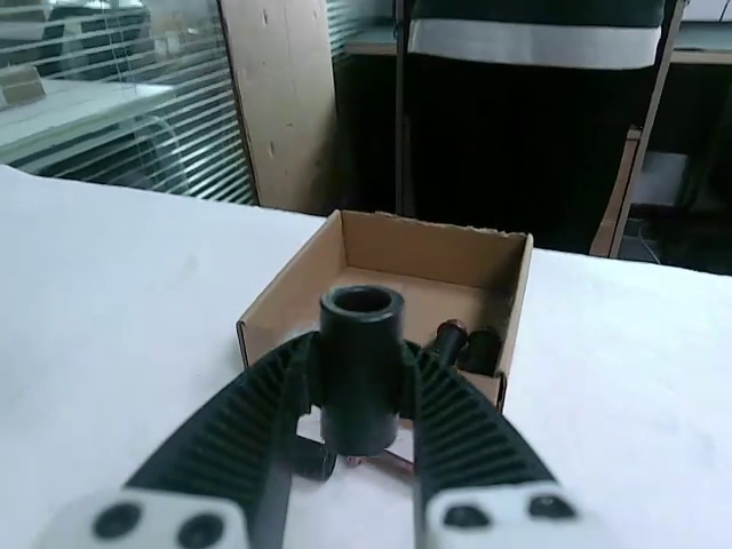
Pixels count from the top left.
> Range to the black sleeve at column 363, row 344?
12.7 centimeters
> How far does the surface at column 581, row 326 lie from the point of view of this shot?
36.4 centimeters
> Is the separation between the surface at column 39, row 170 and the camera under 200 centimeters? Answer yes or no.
yes
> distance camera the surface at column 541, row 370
32.8 centimeters
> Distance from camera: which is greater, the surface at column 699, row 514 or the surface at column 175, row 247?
the surface at column 175, row 247
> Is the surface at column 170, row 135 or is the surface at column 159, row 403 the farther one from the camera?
the surface at column 170, row 135
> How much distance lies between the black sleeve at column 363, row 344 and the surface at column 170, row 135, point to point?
97.7 centimeters
